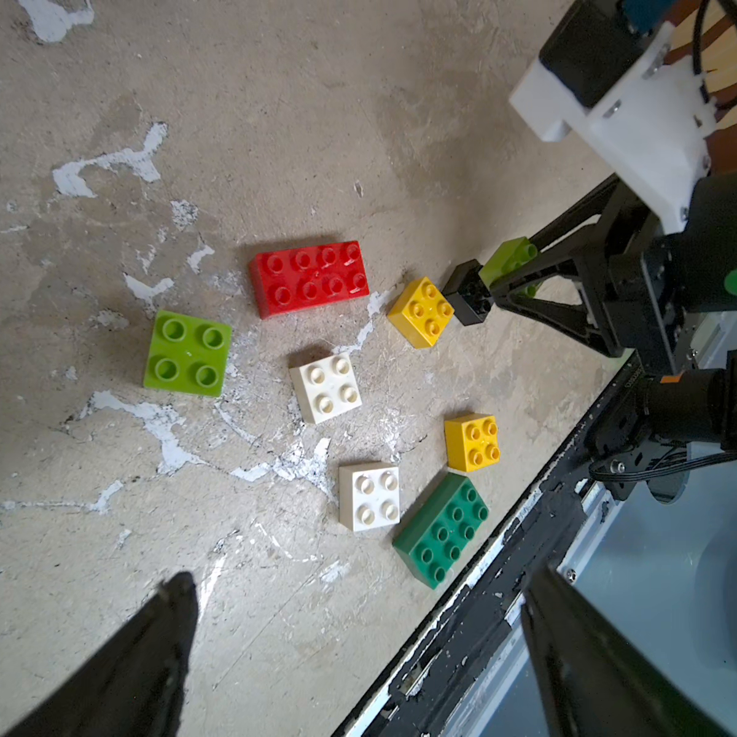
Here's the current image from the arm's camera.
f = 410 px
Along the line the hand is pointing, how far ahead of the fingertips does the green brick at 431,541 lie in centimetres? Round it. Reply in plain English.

About 13 cm, forward only.

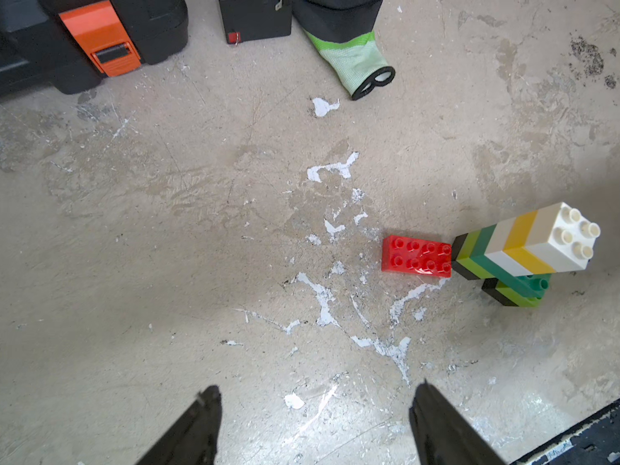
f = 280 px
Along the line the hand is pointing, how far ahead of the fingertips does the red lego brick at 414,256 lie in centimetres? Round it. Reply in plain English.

About 17 cm, forward only.

